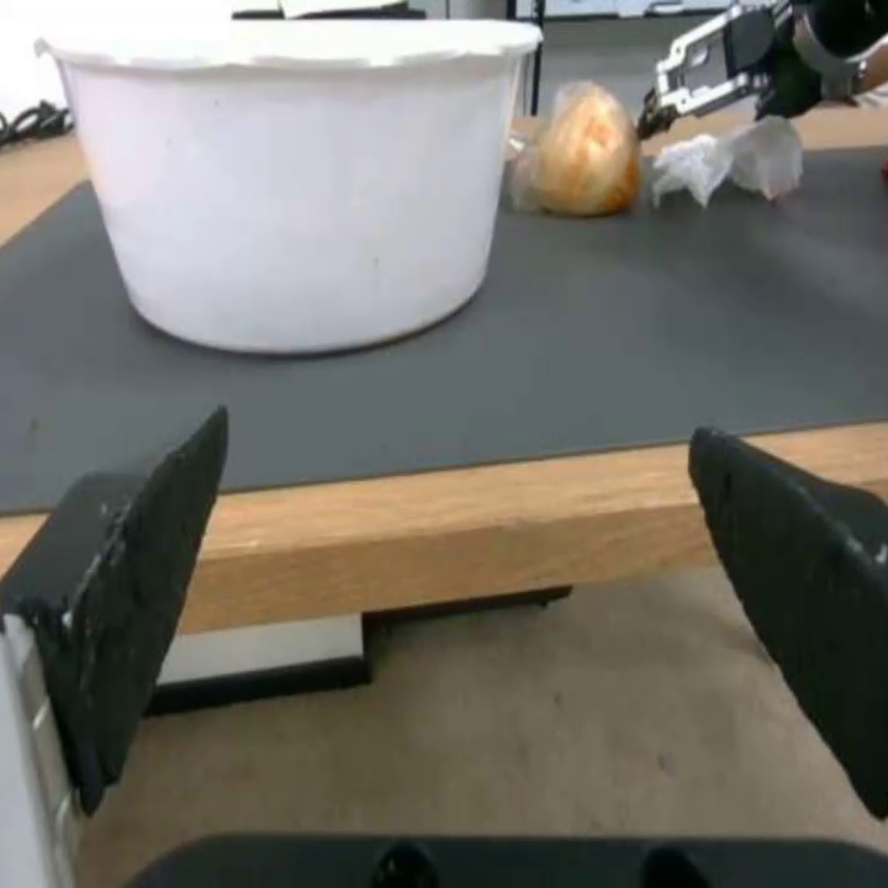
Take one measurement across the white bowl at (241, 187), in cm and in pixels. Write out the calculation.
Real size ~ 17.1 cm
Endpoints: (96, 189), (499, 184)
Size in the image = sqrt((499 - 96)**2 + (189 - 184)**2) = 403 px
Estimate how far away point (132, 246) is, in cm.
24.8
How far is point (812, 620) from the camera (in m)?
0.090
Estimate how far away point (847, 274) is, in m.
0.323
